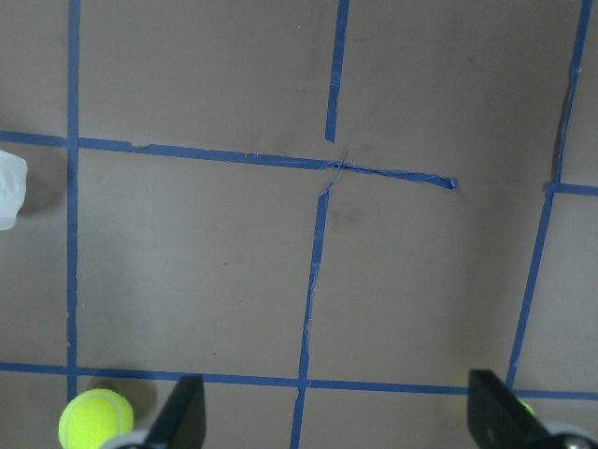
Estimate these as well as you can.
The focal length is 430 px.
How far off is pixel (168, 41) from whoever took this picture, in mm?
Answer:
397mm
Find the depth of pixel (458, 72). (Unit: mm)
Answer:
421mm
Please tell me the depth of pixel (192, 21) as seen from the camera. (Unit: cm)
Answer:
39.5cm
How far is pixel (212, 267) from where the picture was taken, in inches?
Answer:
17.4in
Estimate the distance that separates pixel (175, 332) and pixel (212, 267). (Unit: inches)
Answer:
3.2in
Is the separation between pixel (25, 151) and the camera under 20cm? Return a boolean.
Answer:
False
